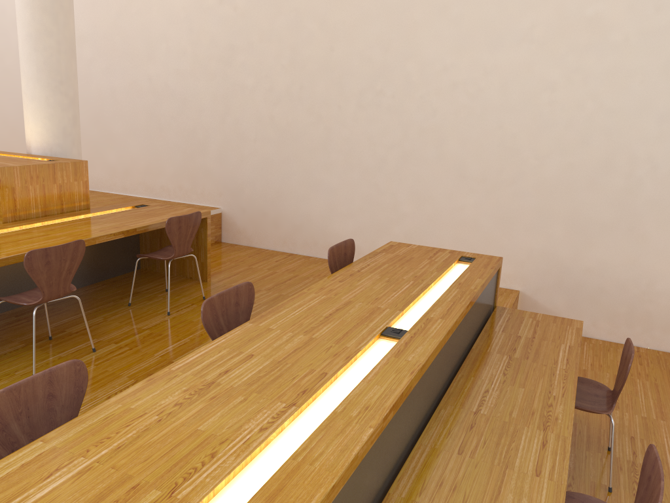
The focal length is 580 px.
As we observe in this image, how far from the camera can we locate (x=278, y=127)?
228 inches

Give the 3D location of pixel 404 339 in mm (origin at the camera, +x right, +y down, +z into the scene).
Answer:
(272, 347, 2290)

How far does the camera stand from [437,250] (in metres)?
3.81

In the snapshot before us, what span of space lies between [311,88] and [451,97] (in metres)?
1.35

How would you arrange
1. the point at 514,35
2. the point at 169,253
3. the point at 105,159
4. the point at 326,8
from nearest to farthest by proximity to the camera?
the point at 169,253 → the point at 514,35 → the point at 326,8 → the point at 105,159

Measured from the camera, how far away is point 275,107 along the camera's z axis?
18.9ft

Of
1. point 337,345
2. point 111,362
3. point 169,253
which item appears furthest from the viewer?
point 169,253

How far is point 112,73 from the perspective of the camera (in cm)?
651

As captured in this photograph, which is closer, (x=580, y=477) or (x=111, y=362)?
(x=580, y=477)

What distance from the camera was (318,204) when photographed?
577cm

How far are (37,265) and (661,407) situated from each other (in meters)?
3.88

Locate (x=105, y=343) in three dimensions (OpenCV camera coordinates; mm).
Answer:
(-1418, 567, 3577)

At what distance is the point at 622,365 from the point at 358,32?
364 cm

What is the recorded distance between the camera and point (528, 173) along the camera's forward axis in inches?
193

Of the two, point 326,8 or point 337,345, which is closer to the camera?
point 337,345

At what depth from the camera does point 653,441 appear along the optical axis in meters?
3.37

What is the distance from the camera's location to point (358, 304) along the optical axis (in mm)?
2670

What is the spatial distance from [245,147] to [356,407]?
4615 mm

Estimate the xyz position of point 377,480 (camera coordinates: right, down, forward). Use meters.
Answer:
(0.13, 0.70, 1.78)

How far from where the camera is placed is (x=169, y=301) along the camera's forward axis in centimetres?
409

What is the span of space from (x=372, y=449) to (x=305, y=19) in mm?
4665

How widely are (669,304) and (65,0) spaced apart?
5406 mm

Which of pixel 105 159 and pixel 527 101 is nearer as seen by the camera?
pixel 527 101
